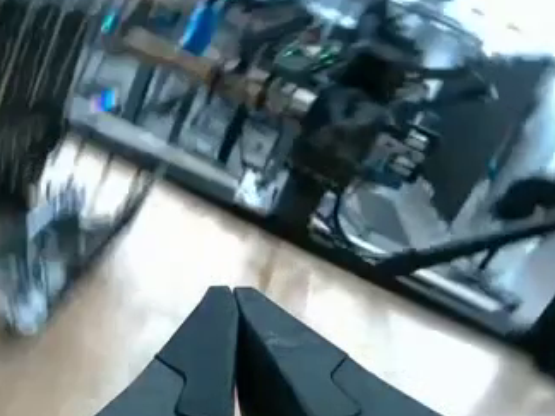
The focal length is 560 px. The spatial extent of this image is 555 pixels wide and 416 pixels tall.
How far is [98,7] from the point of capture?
0.401m

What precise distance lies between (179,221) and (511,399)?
1.323 feet

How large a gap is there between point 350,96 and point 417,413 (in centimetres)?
53.8

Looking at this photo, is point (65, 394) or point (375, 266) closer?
point (65, 394)

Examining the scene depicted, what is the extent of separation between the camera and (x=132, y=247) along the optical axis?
0.496 meters

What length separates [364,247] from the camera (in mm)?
775

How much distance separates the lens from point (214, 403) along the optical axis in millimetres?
62

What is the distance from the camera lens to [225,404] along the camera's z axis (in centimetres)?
6.2

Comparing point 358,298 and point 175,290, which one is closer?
point 175,290

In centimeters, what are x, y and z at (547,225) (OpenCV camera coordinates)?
(32.6, 2.2, 74.1)

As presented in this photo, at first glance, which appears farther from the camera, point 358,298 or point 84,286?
point 358,298

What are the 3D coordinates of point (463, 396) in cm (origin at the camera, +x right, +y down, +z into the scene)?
(18.0, 18.6, 57.7)

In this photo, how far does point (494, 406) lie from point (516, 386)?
9.9 cm

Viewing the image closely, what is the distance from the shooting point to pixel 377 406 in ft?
0.211

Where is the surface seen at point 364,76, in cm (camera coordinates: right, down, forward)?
(8.4, -13.4, 58.6)

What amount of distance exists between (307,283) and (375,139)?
0.173 meters

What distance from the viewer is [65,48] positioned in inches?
15.20

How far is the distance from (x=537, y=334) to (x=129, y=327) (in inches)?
23.21

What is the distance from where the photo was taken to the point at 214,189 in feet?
2.450

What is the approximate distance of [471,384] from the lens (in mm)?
616

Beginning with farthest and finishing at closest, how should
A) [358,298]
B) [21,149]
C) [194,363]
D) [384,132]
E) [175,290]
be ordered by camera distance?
[358,298] > [384,132] > [175,290] > [21,149] > [194,363]

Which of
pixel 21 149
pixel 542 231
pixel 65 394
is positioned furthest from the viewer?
pixel 542 231

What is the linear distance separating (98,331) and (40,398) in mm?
81
